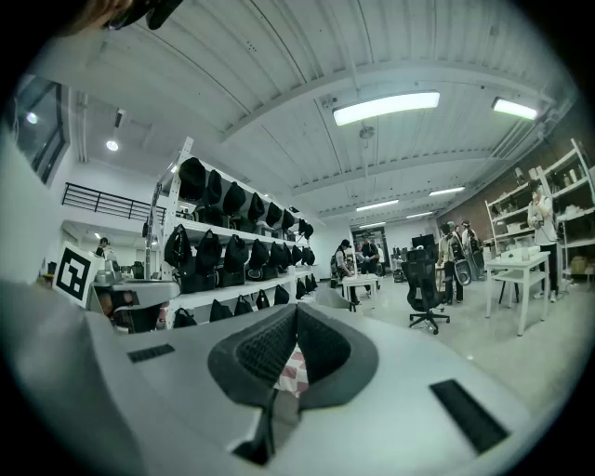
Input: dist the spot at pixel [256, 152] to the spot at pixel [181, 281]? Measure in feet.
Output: 6.7
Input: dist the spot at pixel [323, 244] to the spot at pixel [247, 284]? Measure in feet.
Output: 14.0
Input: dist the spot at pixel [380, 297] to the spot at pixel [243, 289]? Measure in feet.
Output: 11.7
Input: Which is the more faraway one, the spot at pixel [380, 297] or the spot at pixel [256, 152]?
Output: spot at pixel [380, 297]
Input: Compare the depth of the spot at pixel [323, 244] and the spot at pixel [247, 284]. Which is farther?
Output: spot at pixel [323, 244]
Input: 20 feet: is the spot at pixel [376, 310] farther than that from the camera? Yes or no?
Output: no
